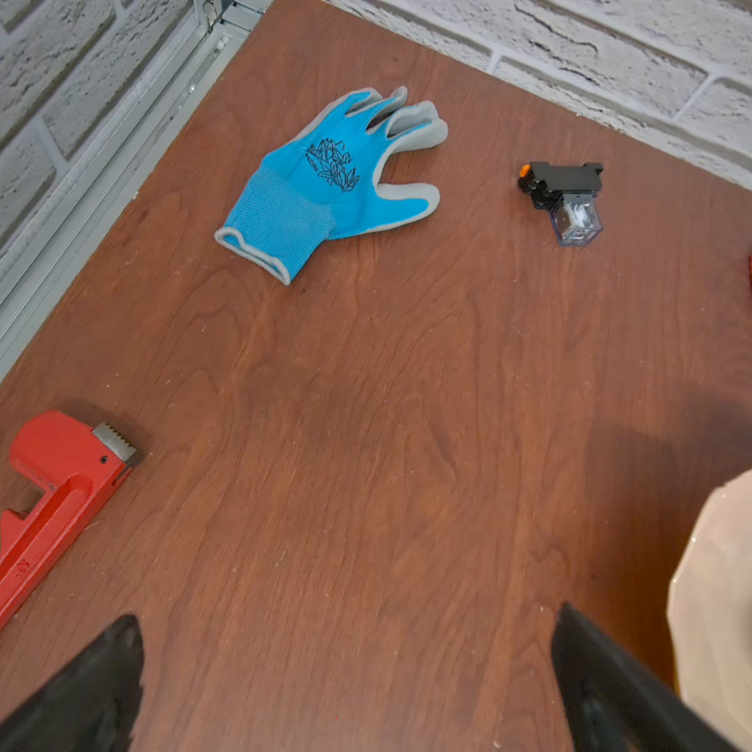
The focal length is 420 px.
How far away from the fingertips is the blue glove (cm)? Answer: Approx. 30.1 cm.
